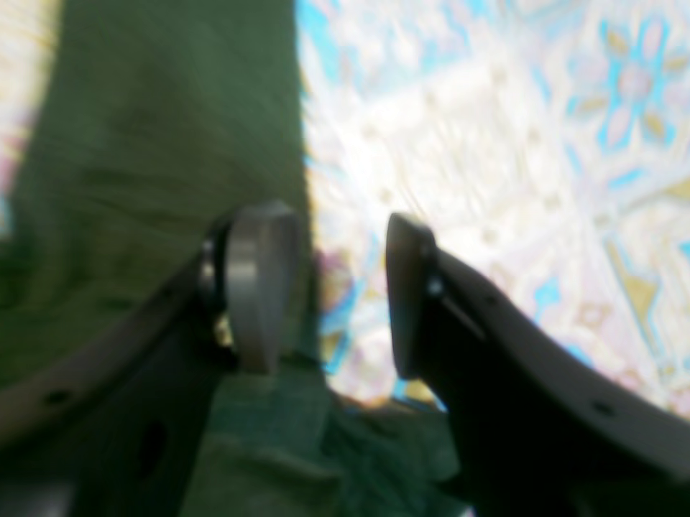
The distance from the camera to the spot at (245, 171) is 18.0 cm.
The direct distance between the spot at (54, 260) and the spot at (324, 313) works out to 13.3 cm.
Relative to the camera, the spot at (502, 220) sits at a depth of 18.9 cm.
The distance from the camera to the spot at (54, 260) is 18.2 cm.
